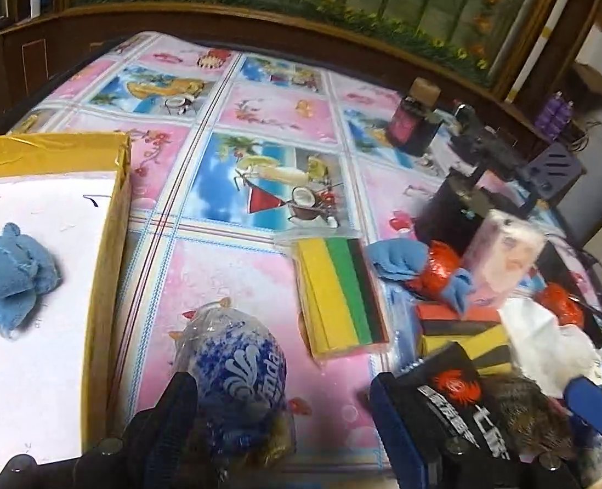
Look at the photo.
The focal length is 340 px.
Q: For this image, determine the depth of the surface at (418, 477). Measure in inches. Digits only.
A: 2.5
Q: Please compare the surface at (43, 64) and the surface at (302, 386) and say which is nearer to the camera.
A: surface at (302, 386)
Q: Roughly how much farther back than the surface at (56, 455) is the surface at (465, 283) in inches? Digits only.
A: 4.2
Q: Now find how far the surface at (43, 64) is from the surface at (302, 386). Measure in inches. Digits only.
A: 60.1
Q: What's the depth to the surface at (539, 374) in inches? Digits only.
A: 8.6
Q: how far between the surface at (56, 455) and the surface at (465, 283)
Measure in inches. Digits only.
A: 10.2
